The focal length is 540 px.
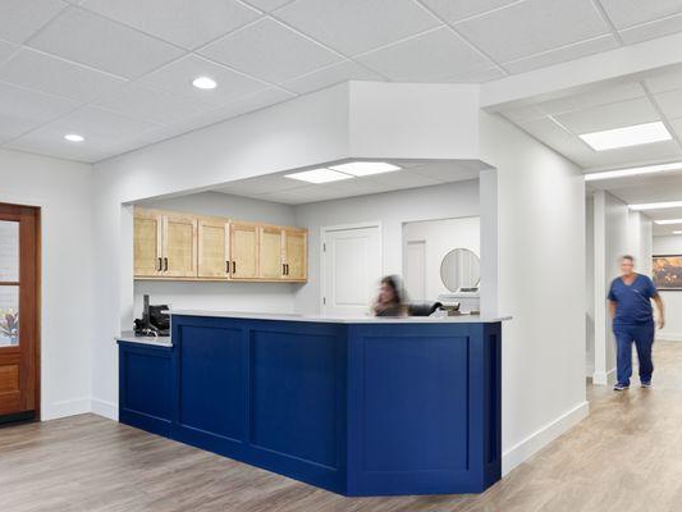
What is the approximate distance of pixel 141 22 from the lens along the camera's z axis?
8.63 ft

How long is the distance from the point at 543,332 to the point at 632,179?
2.75m

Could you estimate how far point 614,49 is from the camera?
2856 millimetres

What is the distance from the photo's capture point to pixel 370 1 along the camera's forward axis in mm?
2420

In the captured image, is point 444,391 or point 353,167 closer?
point 444,391

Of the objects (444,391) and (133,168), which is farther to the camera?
(133,168)

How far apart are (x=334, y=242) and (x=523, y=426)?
3.75m

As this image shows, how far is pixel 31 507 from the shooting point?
309 cm

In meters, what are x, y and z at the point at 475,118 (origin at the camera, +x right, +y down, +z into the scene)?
(0.84, -0.86, 3.35)

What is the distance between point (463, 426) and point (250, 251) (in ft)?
12.8

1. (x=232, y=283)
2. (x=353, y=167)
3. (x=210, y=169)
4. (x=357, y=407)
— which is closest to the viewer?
(x=357, y=407)

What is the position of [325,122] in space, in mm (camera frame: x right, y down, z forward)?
(-97, -850, 3429)

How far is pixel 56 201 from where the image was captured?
5.21 meters

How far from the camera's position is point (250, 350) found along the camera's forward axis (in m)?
3.77

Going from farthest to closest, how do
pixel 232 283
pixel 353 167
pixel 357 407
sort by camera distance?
pixel 232 283
pixel 353 167
pixel 357 407

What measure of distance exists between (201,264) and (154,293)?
577 mm

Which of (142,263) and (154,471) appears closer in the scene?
(154,471)

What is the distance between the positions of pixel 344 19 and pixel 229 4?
0.54 m

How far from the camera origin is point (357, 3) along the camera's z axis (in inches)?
95.7

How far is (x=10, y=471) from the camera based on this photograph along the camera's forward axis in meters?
3.68

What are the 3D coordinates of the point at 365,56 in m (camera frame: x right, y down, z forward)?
(0.13, -1.10, 2.97)

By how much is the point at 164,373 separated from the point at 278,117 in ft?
7.59

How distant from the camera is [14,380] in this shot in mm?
4952
